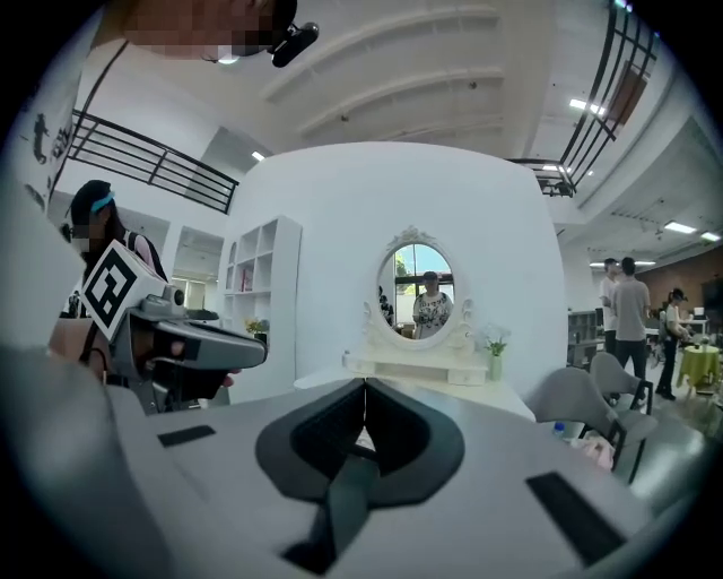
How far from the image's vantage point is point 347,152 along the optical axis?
55.11 inches

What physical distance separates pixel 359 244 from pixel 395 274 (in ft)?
1.128

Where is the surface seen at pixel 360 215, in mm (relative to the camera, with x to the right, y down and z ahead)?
(-17, -563, 1206)

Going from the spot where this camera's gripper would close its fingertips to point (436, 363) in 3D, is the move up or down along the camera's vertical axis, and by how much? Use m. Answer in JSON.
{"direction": "down", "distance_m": 0.303}

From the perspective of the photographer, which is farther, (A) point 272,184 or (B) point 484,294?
(A) point 272,184

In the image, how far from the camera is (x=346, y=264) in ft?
3.981

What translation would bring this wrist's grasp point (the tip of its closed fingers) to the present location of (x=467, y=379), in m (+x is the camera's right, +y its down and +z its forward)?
(0.496, 0.362, 0.573)

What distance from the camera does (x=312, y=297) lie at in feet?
4.376

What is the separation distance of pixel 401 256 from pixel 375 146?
110.9cm

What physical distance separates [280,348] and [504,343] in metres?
1.496

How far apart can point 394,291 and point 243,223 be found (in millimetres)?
2462

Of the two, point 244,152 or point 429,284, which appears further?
point 244,152

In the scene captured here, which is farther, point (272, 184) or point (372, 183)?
point (272, 184)

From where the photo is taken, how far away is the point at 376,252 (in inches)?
43.76

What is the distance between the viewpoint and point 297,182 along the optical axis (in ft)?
5.452

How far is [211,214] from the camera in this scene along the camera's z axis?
2.113m

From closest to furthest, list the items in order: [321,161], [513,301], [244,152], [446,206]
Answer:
[513,301], [446,206], [321,161], [244,152]

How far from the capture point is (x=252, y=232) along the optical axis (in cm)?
150.9

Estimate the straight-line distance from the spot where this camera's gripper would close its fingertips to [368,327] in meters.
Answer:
0.960

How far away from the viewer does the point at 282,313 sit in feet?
4.315

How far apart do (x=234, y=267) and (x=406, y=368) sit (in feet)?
6.211

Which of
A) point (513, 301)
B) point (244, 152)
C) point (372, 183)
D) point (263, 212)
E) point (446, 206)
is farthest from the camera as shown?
point (244, 152)

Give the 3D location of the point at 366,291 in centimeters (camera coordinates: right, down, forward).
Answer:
(2.2, 0.0, 111.2)

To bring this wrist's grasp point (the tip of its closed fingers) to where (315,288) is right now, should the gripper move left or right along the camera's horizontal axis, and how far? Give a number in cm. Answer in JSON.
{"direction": "left", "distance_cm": 37.0}

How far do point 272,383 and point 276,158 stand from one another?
9.874 feet

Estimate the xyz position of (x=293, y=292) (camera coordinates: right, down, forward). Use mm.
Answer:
(-610, 10, 1424)

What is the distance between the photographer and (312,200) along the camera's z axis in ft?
4.880
